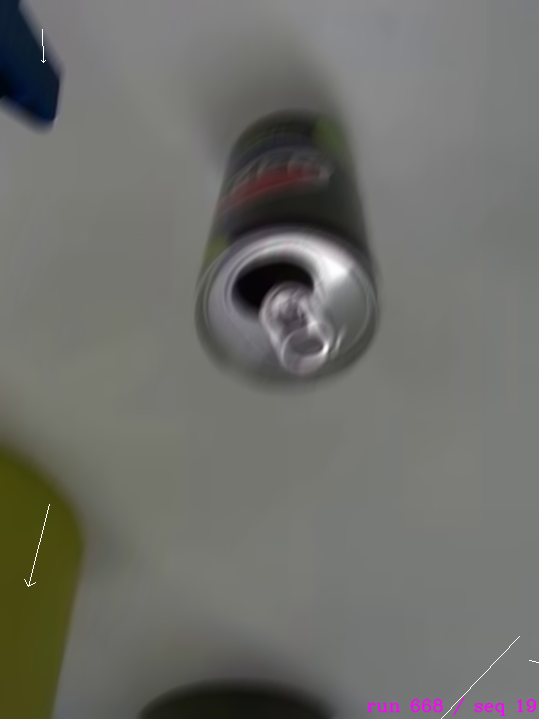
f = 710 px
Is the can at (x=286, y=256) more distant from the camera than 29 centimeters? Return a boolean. false
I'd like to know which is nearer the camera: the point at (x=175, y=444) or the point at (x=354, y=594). point at (x=175, y=444)
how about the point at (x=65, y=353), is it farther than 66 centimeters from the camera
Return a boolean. false
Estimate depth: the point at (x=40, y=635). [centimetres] 33.8
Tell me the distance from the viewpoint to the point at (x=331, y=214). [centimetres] 19.0
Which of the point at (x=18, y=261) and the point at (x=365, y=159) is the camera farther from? point at (x=18, y=261)
